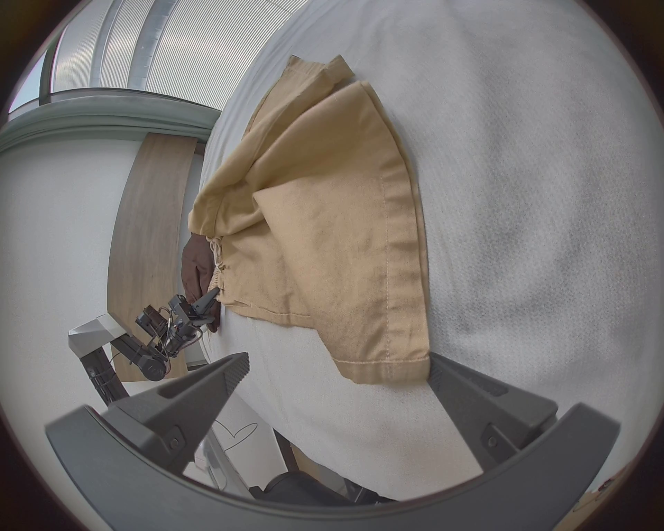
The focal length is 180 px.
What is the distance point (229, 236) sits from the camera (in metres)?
0.29

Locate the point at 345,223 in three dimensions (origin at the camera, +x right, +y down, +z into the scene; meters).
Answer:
(0.010, -0.030, 0.126)

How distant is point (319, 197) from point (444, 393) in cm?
15.0

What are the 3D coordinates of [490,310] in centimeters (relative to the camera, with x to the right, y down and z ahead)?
(7.7, 2.2, 6.8)

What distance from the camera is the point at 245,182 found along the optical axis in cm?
19.5

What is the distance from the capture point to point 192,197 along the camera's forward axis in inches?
35.04

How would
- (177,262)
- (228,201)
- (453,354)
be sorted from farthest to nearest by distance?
1. (177,262)
2. (228,201)
3. (453,354)

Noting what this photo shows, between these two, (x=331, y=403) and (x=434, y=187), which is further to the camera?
(x=331, y=403)

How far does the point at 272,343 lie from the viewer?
0.22 m

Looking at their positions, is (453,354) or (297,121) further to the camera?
(297,121)

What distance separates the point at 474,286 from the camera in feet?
0.24

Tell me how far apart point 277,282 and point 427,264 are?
151 mm

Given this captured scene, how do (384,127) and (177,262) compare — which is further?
(177,262)

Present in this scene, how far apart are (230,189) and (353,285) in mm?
217

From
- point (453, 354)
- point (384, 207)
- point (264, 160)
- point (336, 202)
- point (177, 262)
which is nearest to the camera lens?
point (453, 354)

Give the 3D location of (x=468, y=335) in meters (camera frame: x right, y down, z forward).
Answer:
(0.070, 0.036, 0.075)

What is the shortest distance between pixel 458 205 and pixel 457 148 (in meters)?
0.03

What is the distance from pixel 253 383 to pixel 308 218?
31.6 centimetres

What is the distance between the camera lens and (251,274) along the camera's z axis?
25.7 cm

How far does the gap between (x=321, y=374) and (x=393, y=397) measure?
0.07 metres

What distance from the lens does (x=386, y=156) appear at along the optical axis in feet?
0.34

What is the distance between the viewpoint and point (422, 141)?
90 millimetres

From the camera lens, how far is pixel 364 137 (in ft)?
0.35
